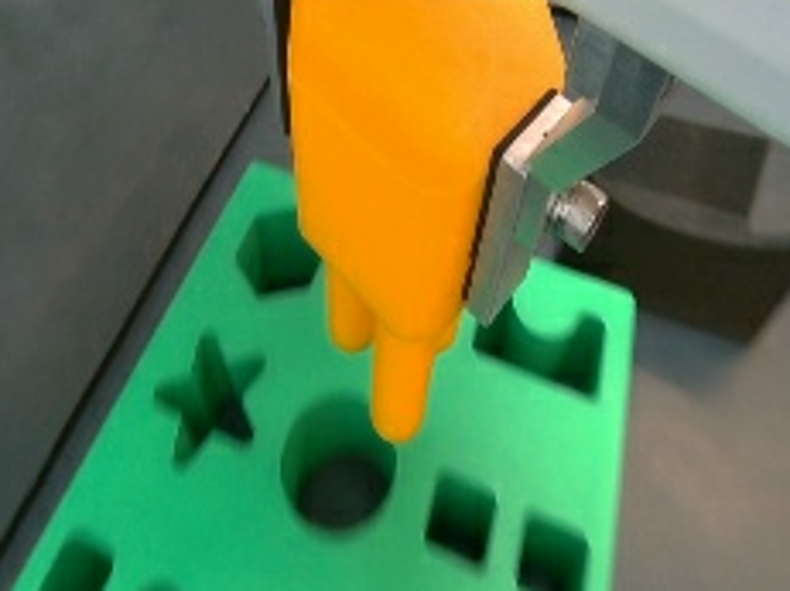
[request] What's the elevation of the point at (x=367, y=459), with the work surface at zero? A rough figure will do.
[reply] Its height is 0 cm.
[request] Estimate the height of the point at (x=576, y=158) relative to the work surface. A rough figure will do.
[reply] Its height is 21 cm.
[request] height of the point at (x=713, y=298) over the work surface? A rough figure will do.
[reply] It's 2 cm up.
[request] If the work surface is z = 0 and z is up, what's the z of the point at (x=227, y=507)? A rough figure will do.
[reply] Its height is 5 cm.
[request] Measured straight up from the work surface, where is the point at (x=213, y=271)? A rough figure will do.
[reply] Its height is 5 cm.
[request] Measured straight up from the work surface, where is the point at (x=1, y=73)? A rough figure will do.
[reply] It's 11 cm up.
